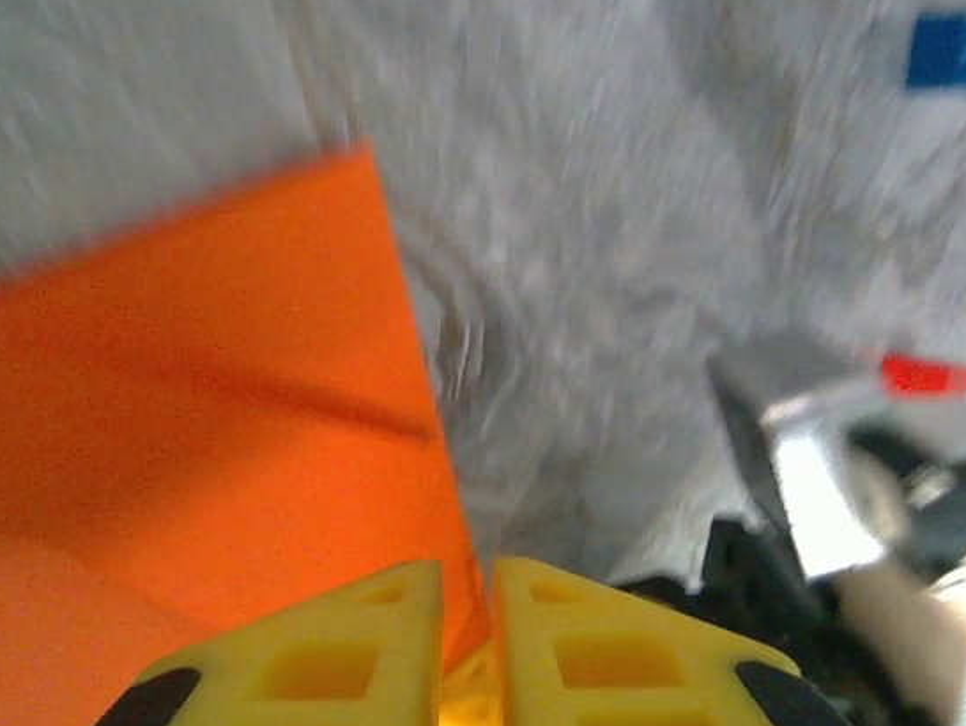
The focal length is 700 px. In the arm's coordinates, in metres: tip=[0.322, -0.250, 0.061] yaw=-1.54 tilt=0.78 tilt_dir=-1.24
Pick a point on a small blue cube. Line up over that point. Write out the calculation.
Small blue cube: pixel (952, 39)
Going straight down, the gripper lands at: (286, 484)
Error right in the picture ≈ 0.312 m
Error up in the picture ≈ 0.106 m
Picture right, in the arm's axes = (cos(yaw), sin(yaw)) = (cos(-1.54), sin(-1.54)) = (0.031, -1.000)
Picture up, in the arm's axes = (-sin(yaw), cos(yaw)) = (1.000, 0.031)
Move = error right · picture right + error up · picture up = 0.312 · (0.031, -1.000) + 0.106 · (1.000, 0.031) = (0.116, -0.309) m
Target = tip + move = (0.322, -0.250) + (0.116, -0.309) = (0.438, -0.559) m
Length of the move = √(0.116² + (-0.309)²) = 0.330 m
Lined up before the move (within 0.02 m)? 0.330 ≥ 0.02, so no
